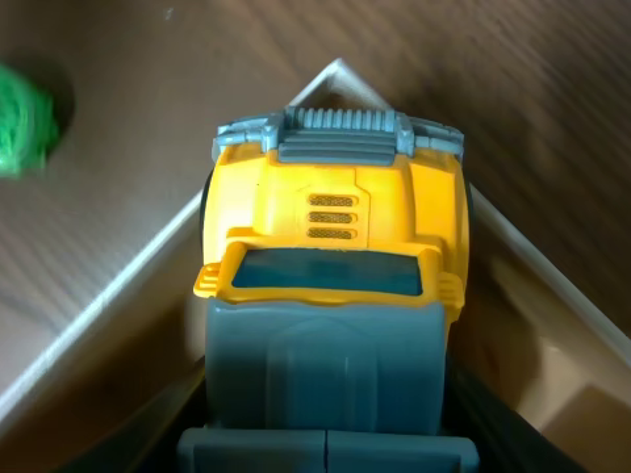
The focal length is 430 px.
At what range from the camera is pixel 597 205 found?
0.215 meters

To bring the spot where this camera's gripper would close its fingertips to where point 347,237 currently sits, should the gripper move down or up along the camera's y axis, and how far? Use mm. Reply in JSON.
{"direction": "up", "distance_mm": 34}

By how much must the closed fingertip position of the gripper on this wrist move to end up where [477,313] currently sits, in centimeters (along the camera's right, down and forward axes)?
(8.1, 0.5, 12.0)

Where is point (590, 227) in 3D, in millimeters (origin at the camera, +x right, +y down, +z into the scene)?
(143, -4, 216)

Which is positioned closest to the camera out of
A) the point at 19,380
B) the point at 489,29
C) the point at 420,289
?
the point at 420,289

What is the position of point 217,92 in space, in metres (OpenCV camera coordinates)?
(-0.051, -0.076, 0.226)

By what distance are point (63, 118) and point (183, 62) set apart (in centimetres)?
7.2

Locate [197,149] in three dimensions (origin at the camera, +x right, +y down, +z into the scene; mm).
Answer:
(-62, -46, 227)

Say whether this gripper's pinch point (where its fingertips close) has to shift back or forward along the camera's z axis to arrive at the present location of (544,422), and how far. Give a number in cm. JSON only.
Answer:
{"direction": "forward", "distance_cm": 11.4}

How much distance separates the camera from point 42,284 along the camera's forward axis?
0.235 meters

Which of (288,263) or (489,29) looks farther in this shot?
(489,29)

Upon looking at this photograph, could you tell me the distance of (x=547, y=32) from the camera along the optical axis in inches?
8.44

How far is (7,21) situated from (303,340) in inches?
10.42

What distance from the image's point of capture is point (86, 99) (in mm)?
230

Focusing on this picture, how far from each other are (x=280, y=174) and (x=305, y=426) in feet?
0.153

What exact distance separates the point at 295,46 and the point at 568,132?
14.9 centimetres

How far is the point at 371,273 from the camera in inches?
3.04

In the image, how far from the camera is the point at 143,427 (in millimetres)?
68

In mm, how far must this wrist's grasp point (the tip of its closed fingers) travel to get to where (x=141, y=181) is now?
177

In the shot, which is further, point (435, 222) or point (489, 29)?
point (489, 29)

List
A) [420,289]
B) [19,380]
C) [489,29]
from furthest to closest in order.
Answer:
[19,380] > [489,29] > [420,289]

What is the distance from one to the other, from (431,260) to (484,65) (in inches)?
7.04

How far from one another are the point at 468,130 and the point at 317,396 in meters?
0.186

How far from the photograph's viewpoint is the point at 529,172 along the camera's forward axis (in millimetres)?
217

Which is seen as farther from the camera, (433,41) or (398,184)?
(433,41)

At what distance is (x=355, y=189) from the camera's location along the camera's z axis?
0.084m

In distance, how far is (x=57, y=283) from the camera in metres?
0.234
